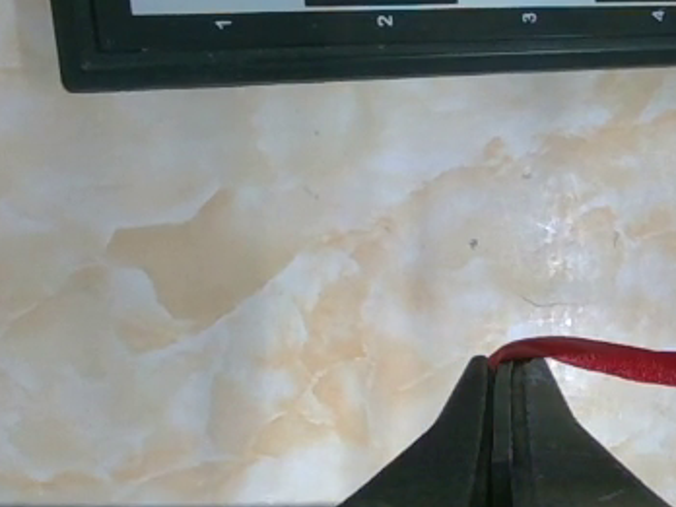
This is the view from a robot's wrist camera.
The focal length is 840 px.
What's the depth to point x=445, y=119? Answer in a sentence.
Answer: From the viewpoint of this photo, point x=445, y=119 is 220 mm away.
How far into the scene is point x=482, y=371, counting from the camera? Answer in a sentence.
Answer: Point x=482, y=371 sits 135 mm from the camera.
In the actual world, point x=445, y=119 is how far from point x=179, y=144? Answer in a sentence.
Answer: The actual distance between point x=445, y=119 and point x=179, y=144 is close to 66 mm.
how far away is point x=245, y=136 from the camera in this shot
Answer in a sentence.
Answer: Seen from the camera, point x=245, y=136 lies at a depth of 213 mm.
What's the depth of point x=346, y=45 in this frame? Answer in a sentence.
Answer: Point x=346, y=45 lies at roughly 194 mm from the camera.
Tell me the distance from the camera to point x=465, y=144. Answer in a sentence.
Answer: Seen from the camera, point x=465, y=144 lies at a depth of 221 mm.
Estimate depth: point x=179, y=144. Answer in a sentence.
Answer: As far as I can tell, point x=179, y=144 is 212 mm from the camera.
